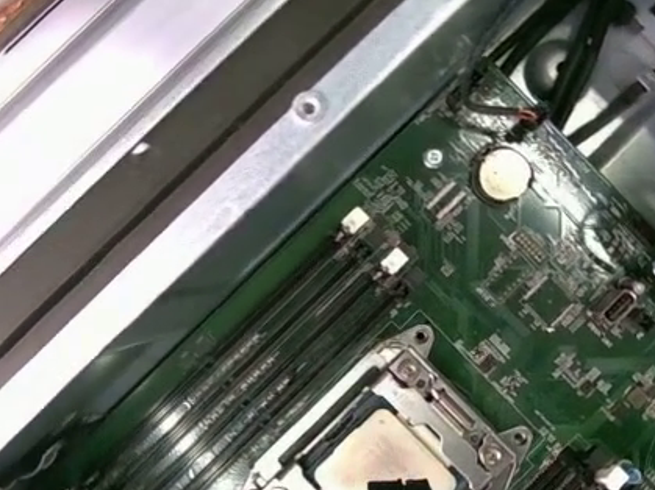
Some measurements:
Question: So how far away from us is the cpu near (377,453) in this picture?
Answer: It's 0.23m away.

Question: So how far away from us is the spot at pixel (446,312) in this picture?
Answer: It's 0.24m away.

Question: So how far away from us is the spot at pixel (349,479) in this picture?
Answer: It's 0.23m away.

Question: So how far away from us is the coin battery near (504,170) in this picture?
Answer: It's 0.24m away.

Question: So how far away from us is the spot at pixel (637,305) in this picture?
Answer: It's 0.24m away.

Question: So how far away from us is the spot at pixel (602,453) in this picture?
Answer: It's 0.23m away.

